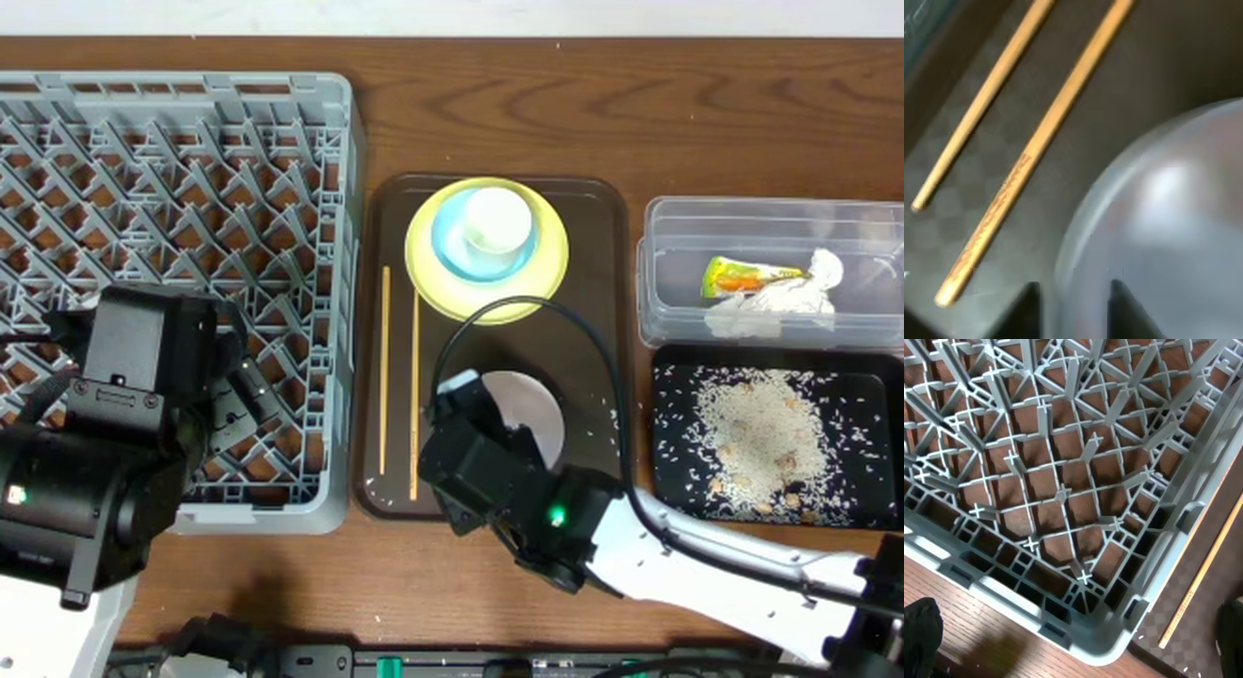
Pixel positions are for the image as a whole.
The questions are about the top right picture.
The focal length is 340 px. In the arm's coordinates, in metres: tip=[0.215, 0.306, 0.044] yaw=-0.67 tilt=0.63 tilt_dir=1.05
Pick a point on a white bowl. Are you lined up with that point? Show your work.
White bowl: at (1230, 230)
Going straight down, the gripper lands at: (1075, 303)
Offset right in the picture ≈ 0.053 m
Offset up in the picture ≈ 0.023 m
Picture right, in the arm's axes = (cos(yaw), sin(yaw)) = (cos(-0.67), sin(-0.67)) = (0.784, -0.621)
Picture up, in the arm's axes = (-sin(yaw), cos(yaw)) = (0.621, 0.784)
Move = offset right · picture right + offset up · picture up = 0.053 · (0.784, -0.621) + 0.023 · (0.621, 0.784) = (0.056, -0.015) m
Target = tip + move = (0.215, 0.306) + (0.056, -0.015) = (0.271, 0.291) m
Length of the move = √(0.056² + (-0.015)²) = 0.058 m
Lined up (within 0.02 m)? 0.058 ≥ 0.02, so no
